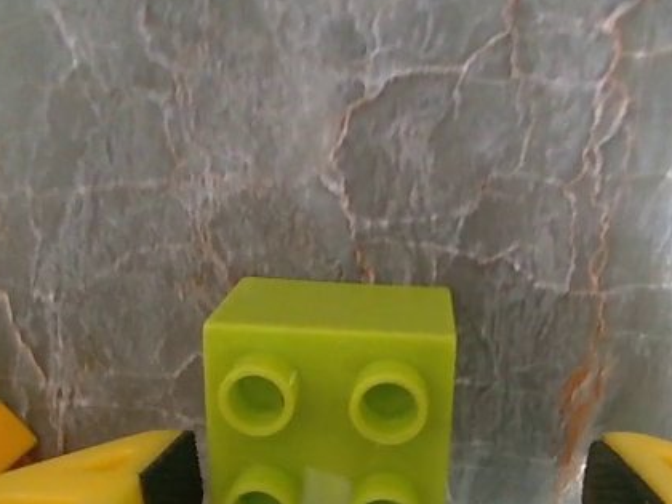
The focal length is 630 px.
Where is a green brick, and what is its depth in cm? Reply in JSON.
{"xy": [330, 376], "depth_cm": 7.8}
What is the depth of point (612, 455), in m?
0.082
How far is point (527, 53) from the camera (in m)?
0.086
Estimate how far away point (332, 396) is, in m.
0.078
